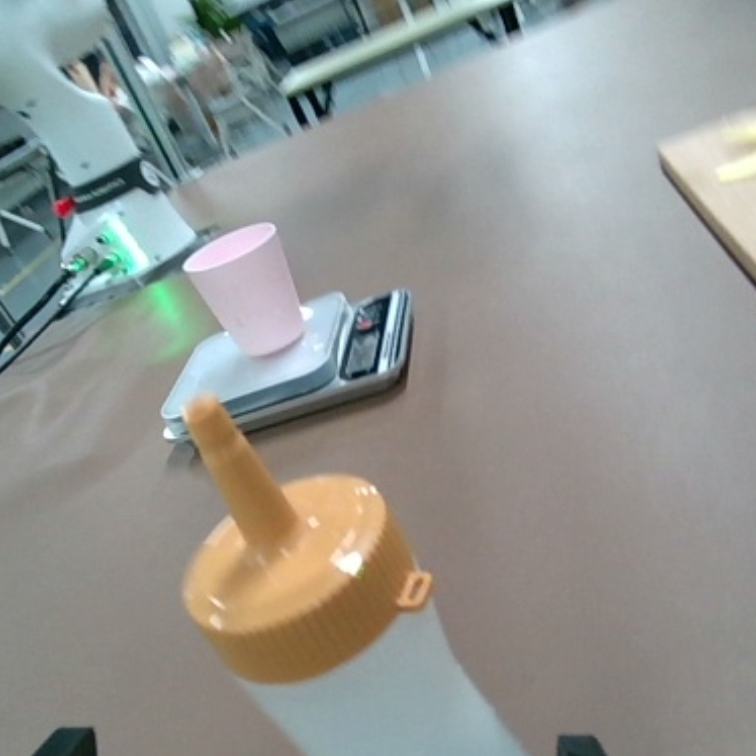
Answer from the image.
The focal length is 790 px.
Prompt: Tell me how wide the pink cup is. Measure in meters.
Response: 0.064

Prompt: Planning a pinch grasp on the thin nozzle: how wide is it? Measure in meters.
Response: 0.011

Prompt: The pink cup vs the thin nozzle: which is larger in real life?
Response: pink cup

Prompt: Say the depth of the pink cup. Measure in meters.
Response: 0.574

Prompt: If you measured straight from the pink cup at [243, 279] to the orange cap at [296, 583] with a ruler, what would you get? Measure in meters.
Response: 0.446

